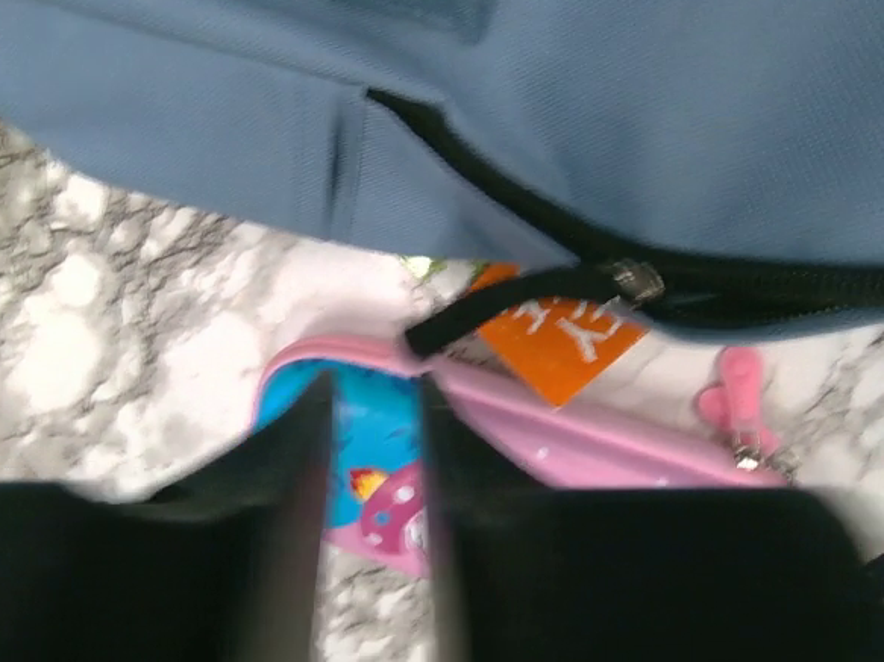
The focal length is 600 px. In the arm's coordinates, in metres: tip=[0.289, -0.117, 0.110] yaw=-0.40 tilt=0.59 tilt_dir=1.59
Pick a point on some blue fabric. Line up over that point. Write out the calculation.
Blue fabric: at (677, 85)
Spot straight below the gripper: (442, 287)
Gap right in the picture ≈ 0.065 m
Gap up in the picture ≈ 0.070 m
Picture right, in the arm's axes = (cos(yaw), sin(yaw)) = (cos(-0.40), sin(-0.40)) = (0.921, -0.389)
Picture up, in the arm's axes = (-sin(yaw), cos(yaw)) = (0.389, 0.921)
Move = gap right × picture right + gap up × picture up = 0.065 × (0.921, -0.389) + 0.070 × (0.389, 0.921) = (0.087, 0.039) m
Goal = tip + move = (0.289, -0.117) + (0.087, 0.039) = (0.376, -0.078) m
Length of the move = √(0.087² + 0.039²) = 0.095 m
Already lined up (within 0.02 m)? 0.095 ≥ 0.02, so no
